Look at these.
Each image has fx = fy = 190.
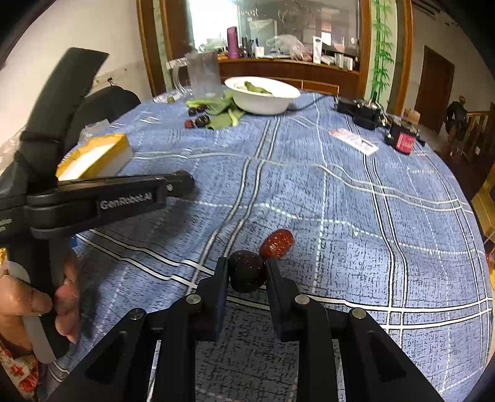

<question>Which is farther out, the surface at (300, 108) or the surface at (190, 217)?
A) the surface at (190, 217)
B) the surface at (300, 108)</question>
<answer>B</answer>
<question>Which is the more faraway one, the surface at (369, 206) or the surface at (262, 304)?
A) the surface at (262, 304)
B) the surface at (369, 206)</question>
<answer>B</answer>
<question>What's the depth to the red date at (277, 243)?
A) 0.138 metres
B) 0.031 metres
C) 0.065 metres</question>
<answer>A</answer>
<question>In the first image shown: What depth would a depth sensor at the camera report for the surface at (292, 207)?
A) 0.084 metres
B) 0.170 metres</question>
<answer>B</answer>
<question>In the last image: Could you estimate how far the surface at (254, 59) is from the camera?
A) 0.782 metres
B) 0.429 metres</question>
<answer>A</answer>
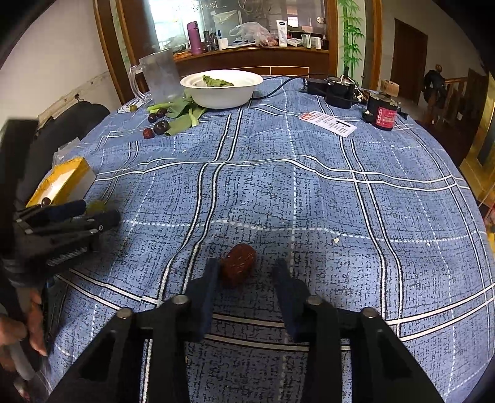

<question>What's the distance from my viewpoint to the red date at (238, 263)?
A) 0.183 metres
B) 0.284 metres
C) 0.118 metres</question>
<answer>C</answer>
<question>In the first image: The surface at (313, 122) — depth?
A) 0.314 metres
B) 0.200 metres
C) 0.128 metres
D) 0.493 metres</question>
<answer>A</answer>
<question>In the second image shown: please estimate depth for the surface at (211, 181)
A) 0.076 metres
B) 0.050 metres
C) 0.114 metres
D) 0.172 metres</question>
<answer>D</answer>
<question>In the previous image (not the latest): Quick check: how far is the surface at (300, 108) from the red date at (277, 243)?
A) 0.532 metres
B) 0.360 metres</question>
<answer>B</answer>
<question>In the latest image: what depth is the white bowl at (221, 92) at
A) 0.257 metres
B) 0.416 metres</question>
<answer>A</answer>
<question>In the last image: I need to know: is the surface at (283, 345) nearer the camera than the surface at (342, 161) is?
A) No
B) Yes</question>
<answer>B</answer>
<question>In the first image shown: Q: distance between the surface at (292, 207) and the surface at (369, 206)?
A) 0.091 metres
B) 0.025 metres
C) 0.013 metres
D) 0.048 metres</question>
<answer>A</answer>
